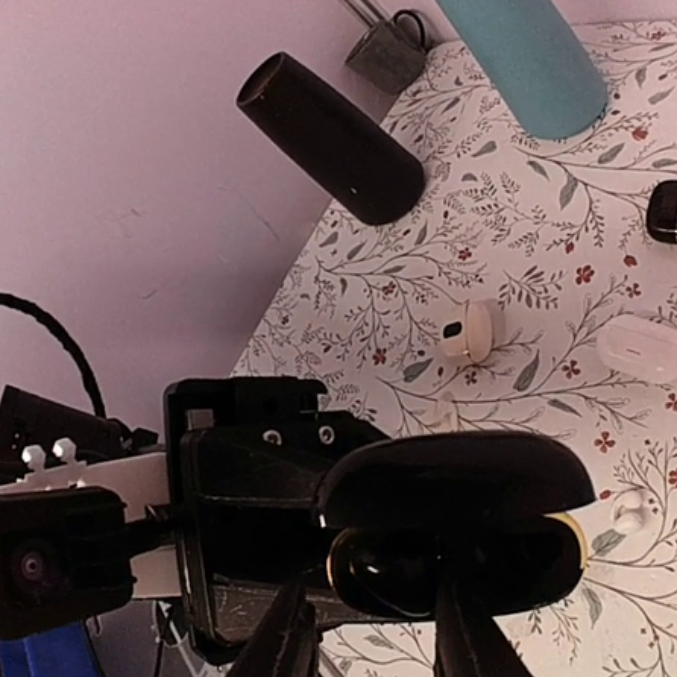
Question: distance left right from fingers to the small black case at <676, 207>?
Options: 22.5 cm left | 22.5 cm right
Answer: 22.5 cm right

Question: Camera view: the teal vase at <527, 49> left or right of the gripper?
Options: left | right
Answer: right

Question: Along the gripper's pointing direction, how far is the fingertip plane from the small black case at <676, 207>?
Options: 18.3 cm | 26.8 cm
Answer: 26.8 cm

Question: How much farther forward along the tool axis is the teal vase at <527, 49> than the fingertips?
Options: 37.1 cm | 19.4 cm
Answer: 37.1 cm

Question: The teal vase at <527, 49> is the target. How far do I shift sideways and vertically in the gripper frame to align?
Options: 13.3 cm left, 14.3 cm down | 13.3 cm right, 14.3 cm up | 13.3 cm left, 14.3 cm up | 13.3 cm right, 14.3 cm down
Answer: 13.3 cm right, 14.3 cm up

